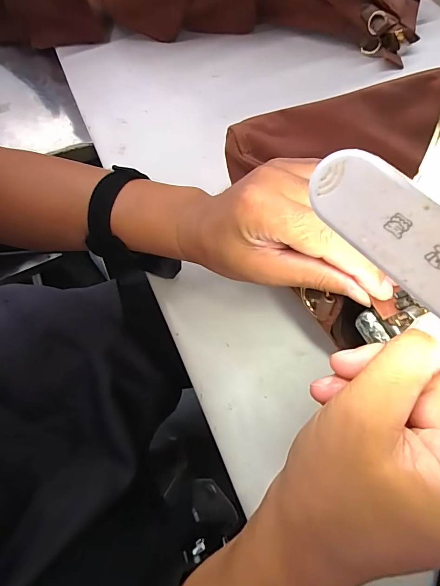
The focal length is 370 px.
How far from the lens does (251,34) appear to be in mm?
507

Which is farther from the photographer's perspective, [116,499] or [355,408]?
[116,499]

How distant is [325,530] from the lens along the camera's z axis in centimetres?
16.4

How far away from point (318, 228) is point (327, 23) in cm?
44.8

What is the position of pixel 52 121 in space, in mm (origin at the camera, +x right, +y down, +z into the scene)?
(-233, -240, 485)

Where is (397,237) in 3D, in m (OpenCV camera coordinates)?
(0.049, -0.016, 0.099)

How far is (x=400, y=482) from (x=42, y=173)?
0.316m

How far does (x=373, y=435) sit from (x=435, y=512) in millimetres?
29

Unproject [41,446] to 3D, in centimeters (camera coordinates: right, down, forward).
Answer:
(-19.5, 16.2, 43.9)

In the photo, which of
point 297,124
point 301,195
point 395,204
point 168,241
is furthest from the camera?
point 297,124

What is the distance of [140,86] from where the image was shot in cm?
47.0

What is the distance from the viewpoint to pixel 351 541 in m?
0.161

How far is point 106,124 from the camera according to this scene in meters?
0.451

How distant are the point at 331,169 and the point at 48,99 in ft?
1.764

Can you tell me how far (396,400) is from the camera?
0.530 feet

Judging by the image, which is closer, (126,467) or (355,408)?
(355,408)

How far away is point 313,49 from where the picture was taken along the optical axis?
1.580ft

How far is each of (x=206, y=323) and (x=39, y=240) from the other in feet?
0.544

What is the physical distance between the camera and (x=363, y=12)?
44.3 centimetres

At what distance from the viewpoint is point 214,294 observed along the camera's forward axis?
0.364 meters

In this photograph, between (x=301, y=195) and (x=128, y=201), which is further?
(x=128, y=201)

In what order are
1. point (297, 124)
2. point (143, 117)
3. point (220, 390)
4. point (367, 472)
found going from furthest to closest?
1. point (143, 117)
2. point (220, 390)
3. point (297, 124)
4. point (367, 472)

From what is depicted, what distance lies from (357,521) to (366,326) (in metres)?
0.102
